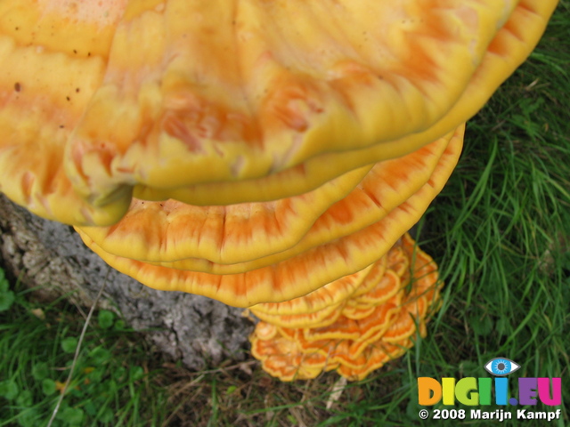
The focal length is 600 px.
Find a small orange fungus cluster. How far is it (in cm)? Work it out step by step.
Position in the image: (350, 319)
Edge pixels: (261, 360), (435, 278)
Span in the image = √((435 − 261)² + (360 − 278)²) = 192 px
Physical span ≈ 21.7 cm
Distance = focal length × physical span / span in the image = 600 × 21.7 / 192 = 67.8 cm
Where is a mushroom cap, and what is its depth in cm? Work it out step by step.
Position in the image: (299, 264)
Edge pixels: (123, 272), (454, 165)
Span in the image = √((454 − 123)² + (272 − 165)²) = 348 px
Physical span ≈ 27.3 cm
Distance = focal length × physical span / span in the image = 600 × 27.3 / 348 = 47.1 cm
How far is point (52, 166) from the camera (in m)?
0.348
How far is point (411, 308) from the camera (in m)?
0.693
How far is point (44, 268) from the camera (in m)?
0.704
